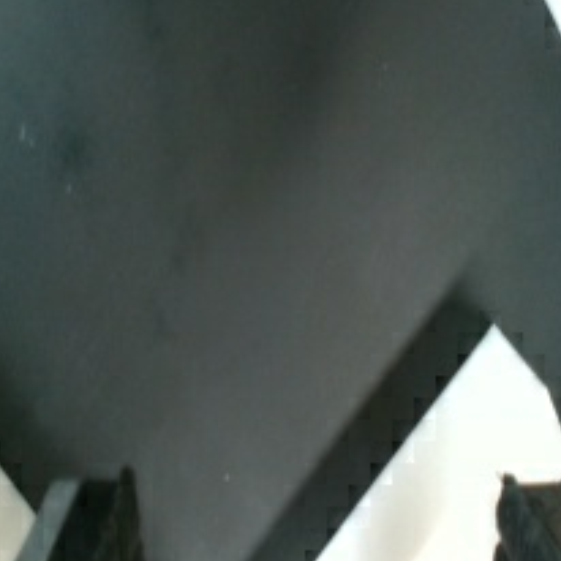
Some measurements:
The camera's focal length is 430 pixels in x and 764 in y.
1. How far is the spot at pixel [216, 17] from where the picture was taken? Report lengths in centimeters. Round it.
13 centimeters
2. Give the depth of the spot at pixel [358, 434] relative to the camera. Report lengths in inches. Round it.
6 inches
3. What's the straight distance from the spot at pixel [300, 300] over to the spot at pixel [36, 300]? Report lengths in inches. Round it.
3 inches
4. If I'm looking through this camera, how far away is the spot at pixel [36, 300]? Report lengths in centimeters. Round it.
14 centimeters
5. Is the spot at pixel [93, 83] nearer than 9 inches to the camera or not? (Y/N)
Y
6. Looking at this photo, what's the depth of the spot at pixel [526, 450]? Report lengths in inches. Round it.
5 inches
